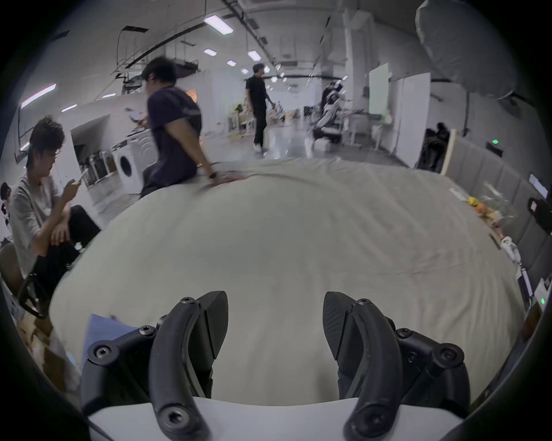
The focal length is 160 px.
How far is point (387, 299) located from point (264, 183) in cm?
58.9

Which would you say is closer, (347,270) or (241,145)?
(347,270)

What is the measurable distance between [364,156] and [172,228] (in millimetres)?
3360

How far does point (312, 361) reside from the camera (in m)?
0.19

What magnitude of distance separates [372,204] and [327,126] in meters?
3.75

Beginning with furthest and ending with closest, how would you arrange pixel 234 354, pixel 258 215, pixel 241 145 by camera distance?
1. pixel 241 145
2. pixel 258 215
3. pixel 234 354

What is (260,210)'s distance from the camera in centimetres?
51.5

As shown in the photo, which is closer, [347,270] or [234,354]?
[234,354]

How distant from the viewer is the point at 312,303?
10.65 inches

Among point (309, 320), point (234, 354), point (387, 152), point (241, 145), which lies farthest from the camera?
point (241, 145)

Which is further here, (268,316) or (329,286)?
(329,286)

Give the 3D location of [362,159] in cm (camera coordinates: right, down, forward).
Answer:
(157.4, -112.8, 259.2)

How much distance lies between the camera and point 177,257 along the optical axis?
36.1 centimetres

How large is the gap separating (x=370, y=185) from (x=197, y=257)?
72.0 centimetres

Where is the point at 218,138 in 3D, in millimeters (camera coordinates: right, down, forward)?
(-1844, -2622, 4580)

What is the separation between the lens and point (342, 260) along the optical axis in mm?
344

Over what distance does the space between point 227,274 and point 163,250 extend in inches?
8.48

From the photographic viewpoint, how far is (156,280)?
30.0cm

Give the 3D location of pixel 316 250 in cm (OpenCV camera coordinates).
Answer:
(9.4, 6.8, 37.3)

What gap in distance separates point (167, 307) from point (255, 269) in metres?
0.21

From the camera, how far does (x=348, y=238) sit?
1.310ft

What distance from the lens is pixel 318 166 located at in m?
0.82

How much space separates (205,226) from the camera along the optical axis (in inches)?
18.08
